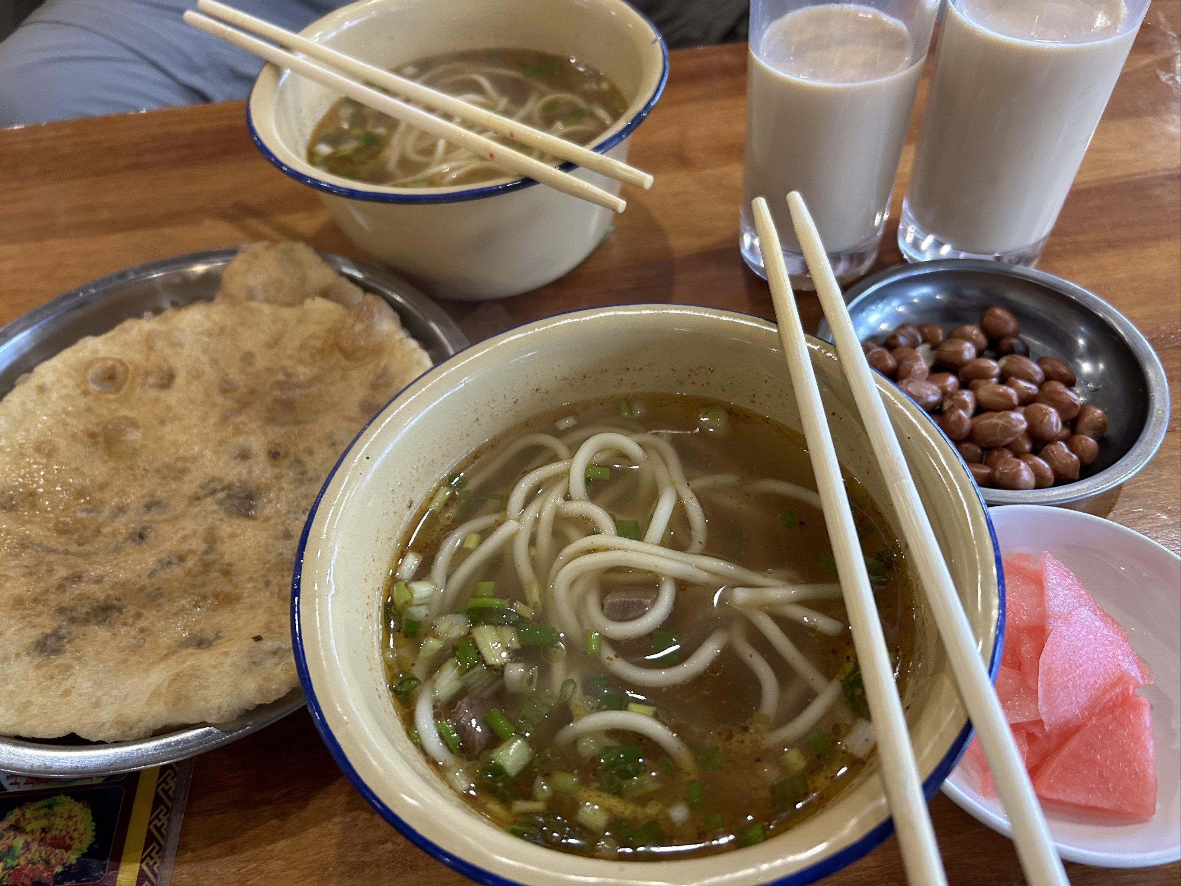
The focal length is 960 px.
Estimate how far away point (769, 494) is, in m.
0.290
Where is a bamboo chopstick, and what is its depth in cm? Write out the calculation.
Position in the image: (411, 112)
Endpoints: (184, 13), (624, 208)
Apparent span = sqrt((624 - 184)^2 + (208 - 13)^2) = 481 px
Real span ≈ 16.4 cm
Distance from the camera = focal length * real span / apparent span = 960 * 16.4 / 481 = 32.7 cm
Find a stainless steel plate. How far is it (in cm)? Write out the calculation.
Position in the image: (1045, 335)
Endpoints: (889, 268), (1166, 427)
Apparent span = sqrt((1166 - 889)^2 + (427 - 268)^2) = 319 px
Real span ≈ 11.7 cm
Distance from the camera = focal length * real span / apparent span = 960 * 11.7 / 319 = 35.2 cm
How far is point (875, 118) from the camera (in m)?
0.337
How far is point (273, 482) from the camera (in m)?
0.313
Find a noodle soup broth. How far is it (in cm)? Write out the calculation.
Position in the image: (638, 631)
Endpoints: (383, 612), (912, 650)
Apparent span = sqrt((912 - 383)^2 + (650 - 612)^2) = 530 px
Real span ≈ 14.7 cm
Distance from the camera = focal length * real span / apparent span = 960 * 14.7 / 530 = 26.6 cm
